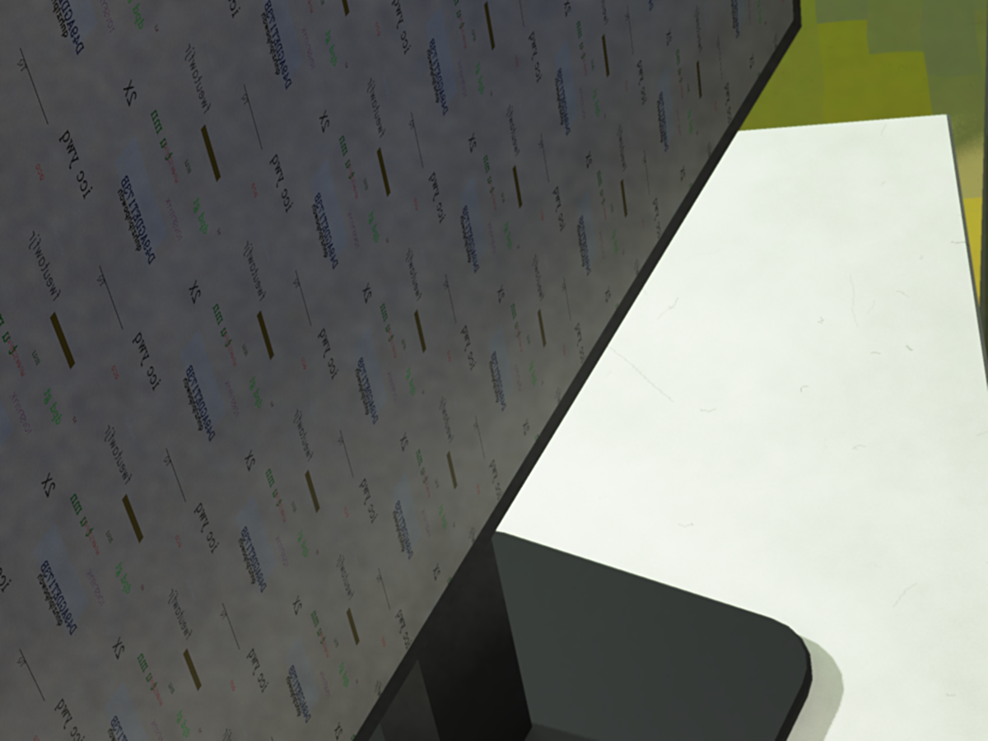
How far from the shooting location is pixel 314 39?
23.91 inches

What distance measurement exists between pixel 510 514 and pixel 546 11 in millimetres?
320

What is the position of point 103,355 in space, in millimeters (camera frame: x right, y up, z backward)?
(-92, 4, -557)

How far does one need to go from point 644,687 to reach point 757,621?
53 millimetres

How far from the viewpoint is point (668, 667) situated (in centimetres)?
92.6

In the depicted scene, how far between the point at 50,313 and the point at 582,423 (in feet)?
1.692

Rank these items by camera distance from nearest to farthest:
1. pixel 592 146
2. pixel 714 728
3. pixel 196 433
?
1. pixel 196 433
2. pixel 592 146
3. pixel 714 728

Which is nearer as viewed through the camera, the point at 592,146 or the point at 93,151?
the point at 93,151

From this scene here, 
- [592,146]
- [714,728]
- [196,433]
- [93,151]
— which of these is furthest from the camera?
[714,728]

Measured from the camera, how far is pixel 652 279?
3.546 feet

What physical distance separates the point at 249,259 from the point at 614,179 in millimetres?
238

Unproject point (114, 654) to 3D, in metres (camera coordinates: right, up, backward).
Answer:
(-0.096, -0.072, -0.598)

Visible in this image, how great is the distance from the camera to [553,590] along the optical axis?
0.958m

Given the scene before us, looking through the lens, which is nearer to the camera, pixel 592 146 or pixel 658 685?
pixel 592 146

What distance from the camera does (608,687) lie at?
0.923m

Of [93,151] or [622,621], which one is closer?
[93,151]

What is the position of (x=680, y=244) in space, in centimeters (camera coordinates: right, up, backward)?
(8.6, 5.8, -109.3)

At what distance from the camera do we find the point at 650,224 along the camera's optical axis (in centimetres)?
85.9

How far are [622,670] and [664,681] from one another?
0.058ft

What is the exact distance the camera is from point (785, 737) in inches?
35.57

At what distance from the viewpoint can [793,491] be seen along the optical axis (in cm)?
98.8

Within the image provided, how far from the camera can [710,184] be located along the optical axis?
1.117m
